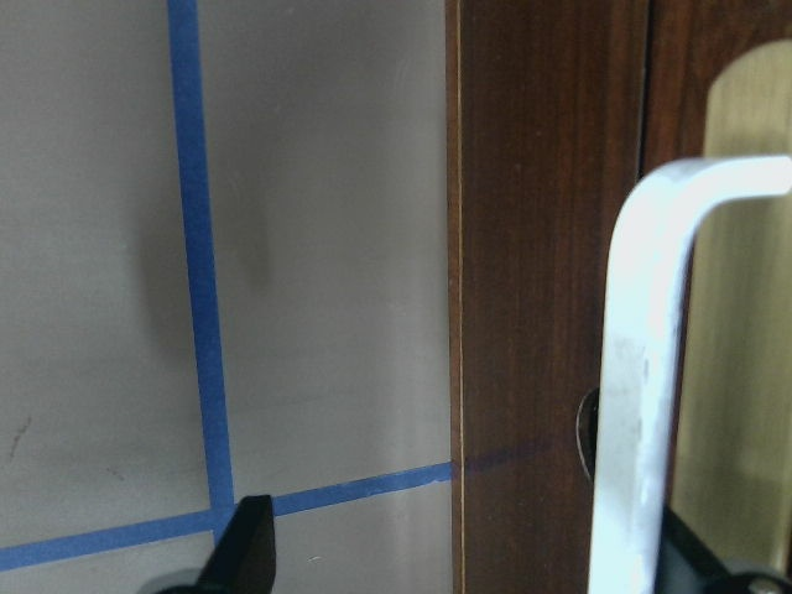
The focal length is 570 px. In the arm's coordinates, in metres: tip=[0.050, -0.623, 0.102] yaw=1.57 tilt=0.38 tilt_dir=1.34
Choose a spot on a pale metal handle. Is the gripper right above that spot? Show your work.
Pale metal handle: at (637, 371)
Going straight down, the gripper lands at: (342, 385)
Gap right in the image ≈ 0.020 m
Gap up in the image ≈ 0.051 m
Image right, in the arm's axes = (cos(yaw), sin(yaw)) = (cos(1.57), sin(1.57)) = (0.001, 1.000)
Image up, in the arm's axes = (-sin(yaw), cos(yaw)) = (-1.000, 0.001)
Move = gap right × image right + gap up × image up = 0.020 × (0.001, 1.000) + 0.051 × (-1.000, 0.001) = (-0.051, 0.020) m
Target = tip + move = (0.050, -0.623) + (-0.051, 0.020) = (-0.001, -0.603) m
Length of the move = √((-0.051)² + 0.020²) = 0.055 m
Lined up (within 0.02 m)? 0.055 ≥ 0.02, so no
